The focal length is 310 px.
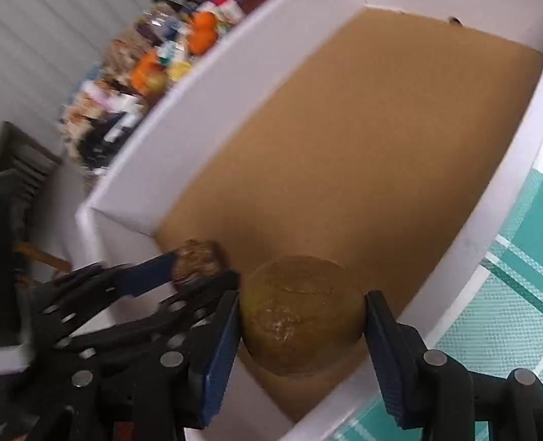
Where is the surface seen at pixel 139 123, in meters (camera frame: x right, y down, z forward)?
(-0.281, -0.201, 0.597)

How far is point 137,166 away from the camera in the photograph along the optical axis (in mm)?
315

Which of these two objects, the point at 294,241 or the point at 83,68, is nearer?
the point at 294,241

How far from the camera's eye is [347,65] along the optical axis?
0.33 meters

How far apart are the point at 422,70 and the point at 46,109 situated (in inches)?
117.72

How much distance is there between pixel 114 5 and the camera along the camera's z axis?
191.7 centimetres

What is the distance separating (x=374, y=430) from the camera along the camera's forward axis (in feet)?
0.59

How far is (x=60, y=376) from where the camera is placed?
9.7cm

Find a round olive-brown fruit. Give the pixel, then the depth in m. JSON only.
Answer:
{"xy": [303, 314], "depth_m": 0.096}

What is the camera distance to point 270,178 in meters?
0.31

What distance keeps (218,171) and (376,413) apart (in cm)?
29.1

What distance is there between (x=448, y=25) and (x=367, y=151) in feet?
0.71

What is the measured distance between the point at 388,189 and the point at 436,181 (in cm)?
4.1

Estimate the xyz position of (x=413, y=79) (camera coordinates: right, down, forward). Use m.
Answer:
(0.144, -0.148, 0.278)

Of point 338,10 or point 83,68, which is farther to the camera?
point 83,68

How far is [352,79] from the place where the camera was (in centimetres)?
31.7

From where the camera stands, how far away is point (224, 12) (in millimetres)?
679

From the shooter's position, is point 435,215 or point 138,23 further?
point 138,23
